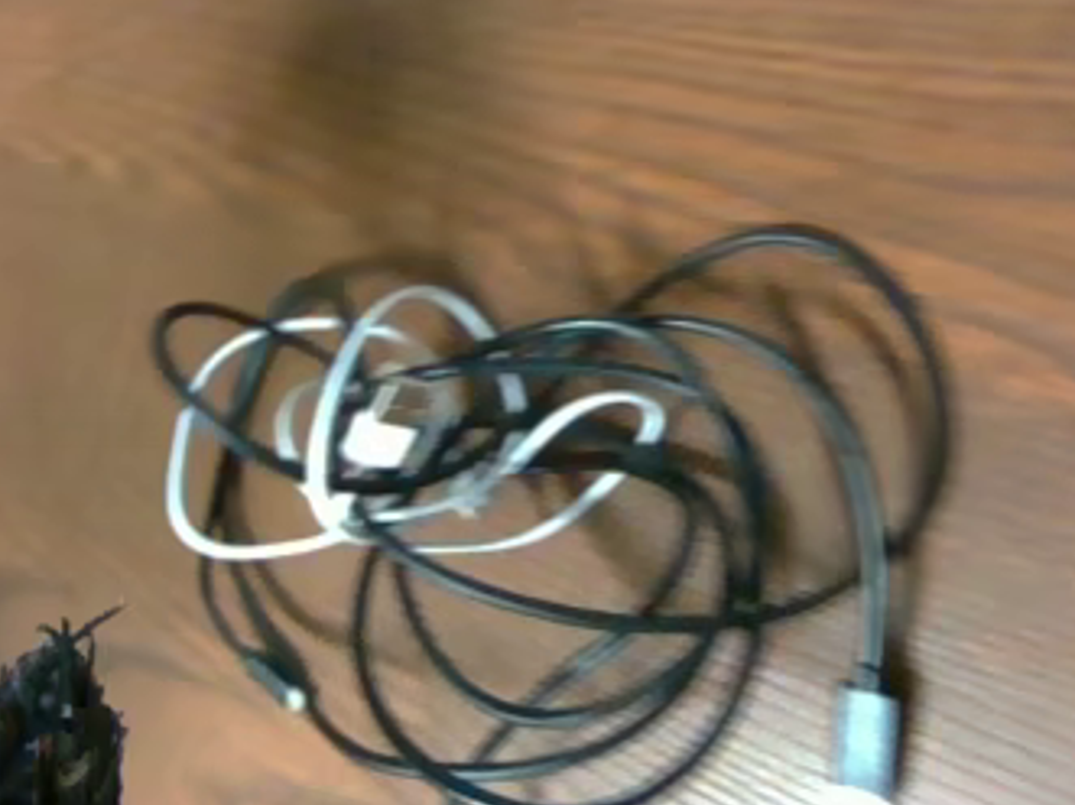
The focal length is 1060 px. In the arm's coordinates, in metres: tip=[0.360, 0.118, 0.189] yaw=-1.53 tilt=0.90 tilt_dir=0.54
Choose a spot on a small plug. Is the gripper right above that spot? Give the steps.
Small plug: at (872, 709)
Going straight down, the gripper lands at: (997, 700)
Error right in the image ~ -0.028 m
Error up in the image ~ -0.002 m
Image right, in the arm's axes = (cos(yaw), sin(yaw)) = (cos(-1.53), sin(-1.53)) = (0.041, -0.999)
Image up, in the arm's axes = (-sin(yaw), cos(yaw)) = (0.999, 0.041)
Move = error right * image right + error up * image up = -0.028 * (0.041, -0.999) + (-0.002) * (0.999, 0.041) = (-0.003, 0.028) m
Goal = tip + move = (0.360, 0.118) + (-0.003, 0.028) = (0.357, 0.146) m
Distance to move = sqrt((-0.003)**2 + 0.028**2) = 0.028 m
Lined up (within 0.02 m)? 0.028 >= 0.02, so no
